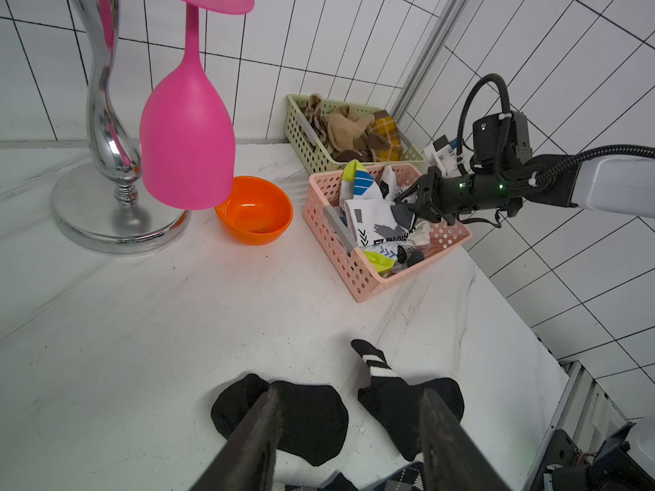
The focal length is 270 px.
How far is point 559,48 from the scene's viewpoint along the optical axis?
0.497m

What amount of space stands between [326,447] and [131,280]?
0.291 metres

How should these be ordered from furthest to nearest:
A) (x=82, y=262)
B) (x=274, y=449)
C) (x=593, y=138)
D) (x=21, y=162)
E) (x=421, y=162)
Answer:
(x=421, y=162) → (x=593, y=138) → (x=21, y=162) → (x=82, y=262) → (x=274, y=449)

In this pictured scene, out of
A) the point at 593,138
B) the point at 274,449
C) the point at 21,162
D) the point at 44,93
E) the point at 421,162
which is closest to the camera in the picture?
the point at 274,449

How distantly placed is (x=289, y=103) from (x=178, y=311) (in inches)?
17.74

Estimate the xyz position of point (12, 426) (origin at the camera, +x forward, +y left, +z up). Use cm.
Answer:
(24.1, 26.1, -14.1)

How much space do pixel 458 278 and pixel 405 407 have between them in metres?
0.332

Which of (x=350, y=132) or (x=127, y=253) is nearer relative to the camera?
(x=127, y=253)

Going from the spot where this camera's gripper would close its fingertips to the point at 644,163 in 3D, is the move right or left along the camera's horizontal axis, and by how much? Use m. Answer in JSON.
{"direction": "right", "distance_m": 0.308}

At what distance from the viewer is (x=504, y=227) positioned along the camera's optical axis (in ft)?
2.093

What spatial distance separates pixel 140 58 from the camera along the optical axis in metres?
0.424

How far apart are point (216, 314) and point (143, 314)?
0.251ft

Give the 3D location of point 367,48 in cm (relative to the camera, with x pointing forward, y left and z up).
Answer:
(60.6, -9.0, 40.7)

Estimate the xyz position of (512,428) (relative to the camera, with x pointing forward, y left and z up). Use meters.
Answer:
(0.423, -0.294, -0.272)

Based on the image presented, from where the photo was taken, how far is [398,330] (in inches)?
17.63

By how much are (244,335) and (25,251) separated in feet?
0.816

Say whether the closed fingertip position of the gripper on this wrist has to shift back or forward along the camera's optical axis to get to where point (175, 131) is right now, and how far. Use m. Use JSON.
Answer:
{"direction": "forward", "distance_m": 0.135}

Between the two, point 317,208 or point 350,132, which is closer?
point 317,208

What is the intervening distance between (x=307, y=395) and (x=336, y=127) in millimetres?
456

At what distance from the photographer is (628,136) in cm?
44.9

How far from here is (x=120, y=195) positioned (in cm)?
36.5

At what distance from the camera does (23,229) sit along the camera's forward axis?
0.328m

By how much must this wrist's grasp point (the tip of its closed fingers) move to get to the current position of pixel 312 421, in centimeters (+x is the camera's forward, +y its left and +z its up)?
(22.1, 2.0, -13.7)

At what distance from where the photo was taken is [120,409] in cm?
27.0

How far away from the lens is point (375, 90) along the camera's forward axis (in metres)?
0.712

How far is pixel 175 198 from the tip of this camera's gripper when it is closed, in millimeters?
244

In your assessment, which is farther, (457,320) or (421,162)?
(421,162)
